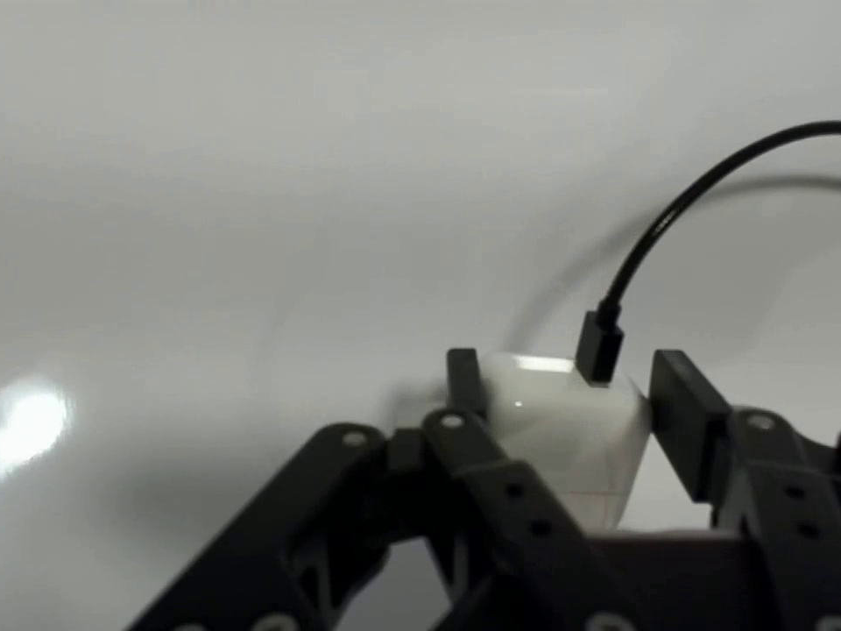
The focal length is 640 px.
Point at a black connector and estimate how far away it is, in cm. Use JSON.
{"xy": [599, 338], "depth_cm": 16.1}
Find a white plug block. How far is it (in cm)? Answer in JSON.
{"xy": [568, 426], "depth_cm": 16.0}
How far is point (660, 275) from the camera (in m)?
0.227
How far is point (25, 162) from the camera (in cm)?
22.3
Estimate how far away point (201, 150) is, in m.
0.220
